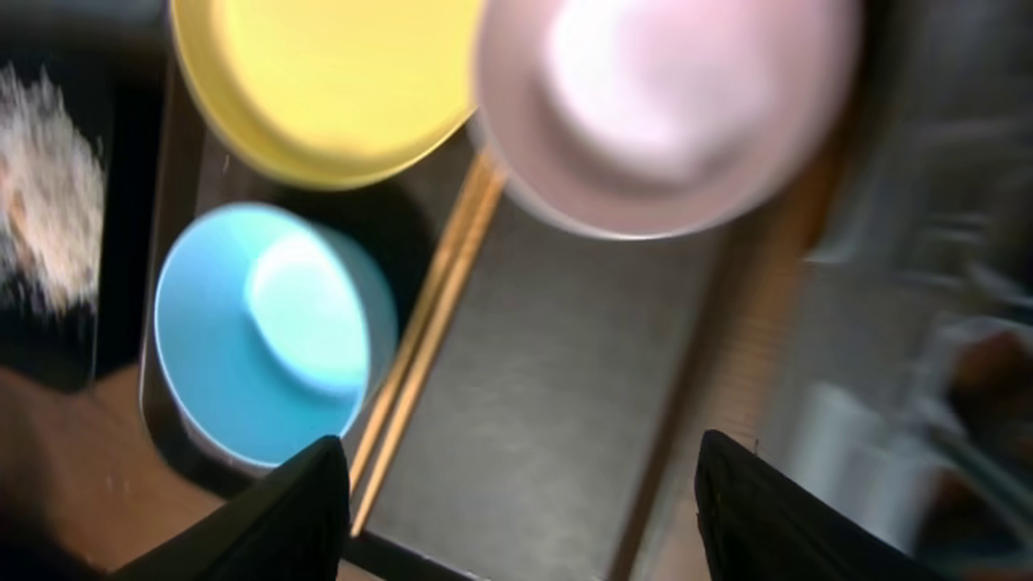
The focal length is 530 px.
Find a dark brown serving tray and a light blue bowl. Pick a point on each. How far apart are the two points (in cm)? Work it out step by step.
Dark brown serving tray: pixel (507, 501), depth: about 25.7 cm
Light blue bowl: pixel (275, 307), depth: about 28.3 cm
Gap in the image plane: about 15.7 cm
Depth gap = 28.3 - 25.7 = 2.6 cm
Total distance = sqrt(gap in the image plane^2 + depth gap^2) = sqrt(15.7^2 + 2.6^2) = 15.9 cm
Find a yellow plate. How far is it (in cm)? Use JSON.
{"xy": [328, 79], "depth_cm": 25.4}
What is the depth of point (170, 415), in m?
0.318
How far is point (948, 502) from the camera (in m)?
0.198
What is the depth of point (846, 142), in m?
0.194
